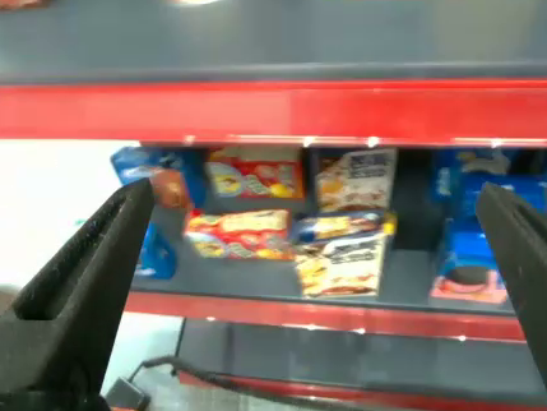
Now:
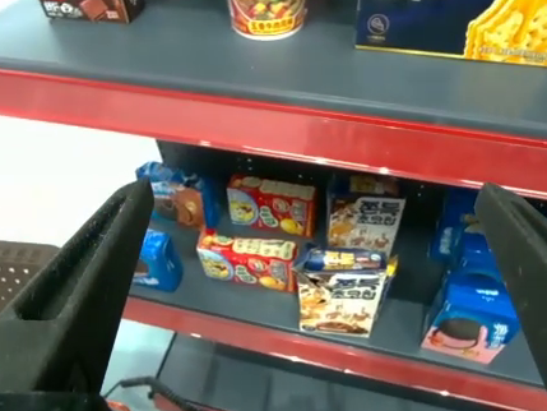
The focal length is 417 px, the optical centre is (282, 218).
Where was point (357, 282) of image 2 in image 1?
[356, 246]
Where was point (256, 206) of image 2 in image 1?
[241, 175]
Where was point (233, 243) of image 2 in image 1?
[223, 221]
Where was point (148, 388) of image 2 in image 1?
[170, 366]
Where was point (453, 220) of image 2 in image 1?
[448, 159]
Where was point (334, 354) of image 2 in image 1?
[343, 316]
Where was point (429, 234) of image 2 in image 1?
[424, 176]
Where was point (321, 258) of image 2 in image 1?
[315, 226]
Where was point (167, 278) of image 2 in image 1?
[162, 266]
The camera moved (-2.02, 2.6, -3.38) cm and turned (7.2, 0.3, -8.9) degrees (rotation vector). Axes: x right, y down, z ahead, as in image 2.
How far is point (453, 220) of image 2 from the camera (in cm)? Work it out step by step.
In image 1: (448, 159)
Lens distortion: small
Corrected for the turn = (448, 159) rotated by (-7.2, -0.3, 8.9) degrees = (448, 238)
Shift in y = 238 - 220 = 18 px
Pixels from centre = 238 - 218 = 20 px
Depth = (focal length · move down - pixels from centre · move ahead) / shift = (417 · 2.6 - 20 · (-3.38)) / 18 = (1084.2 - (-67.6)) / 18 = 1151.8 / 18 = 64.0 cm
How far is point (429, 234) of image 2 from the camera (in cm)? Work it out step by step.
In image 1: (424, 176)
Lens distortion: small
Corrected for the turn = (424, 176) rotated by (-7.2, -0.3, 8.9) degrees = (422, 251)
Shift in y = 251 - 234 = 17 px
Pixels from centre = 251 - 218 = 33 px
Depth = (focal length · move down - pixels from centre · move ahead) / shift = (417 · 2.6 - 33 · (-3.38)) / 17 = (1084.2 - (-111.54)) / 17 = 1195.74 / 17 = 70.3 cm
